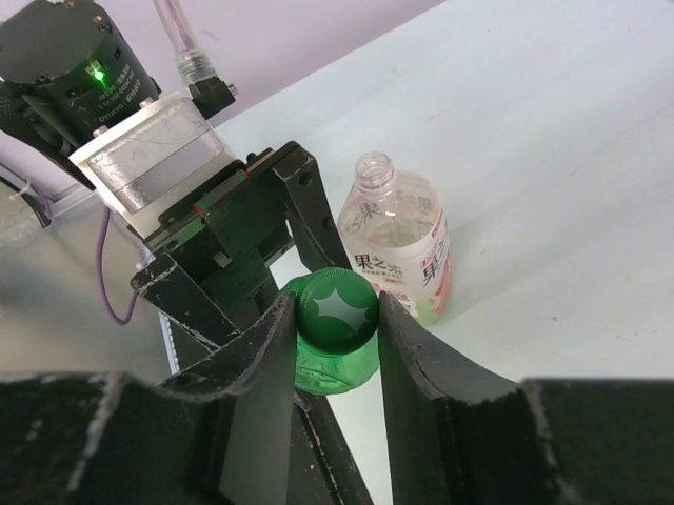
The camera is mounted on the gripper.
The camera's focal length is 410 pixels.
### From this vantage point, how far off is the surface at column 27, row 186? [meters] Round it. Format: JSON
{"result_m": 0.71}

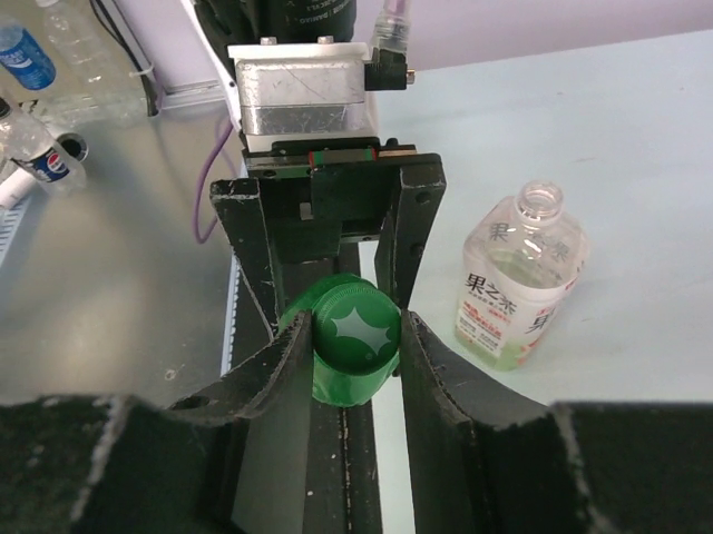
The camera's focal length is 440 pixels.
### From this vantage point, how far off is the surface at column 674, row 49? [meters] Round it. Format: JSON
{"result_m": 0.67}

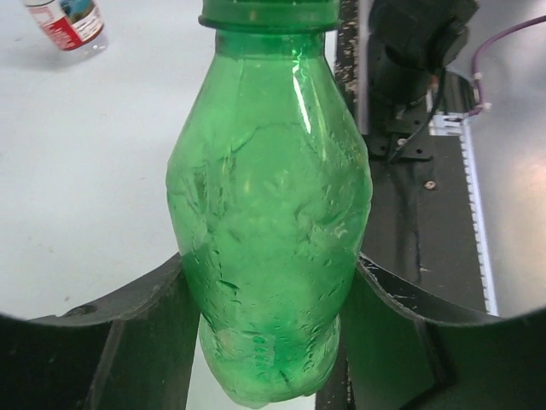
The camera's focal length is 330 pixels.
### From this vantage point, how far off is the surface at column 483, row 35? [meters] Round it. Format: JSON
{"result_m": 0.46}

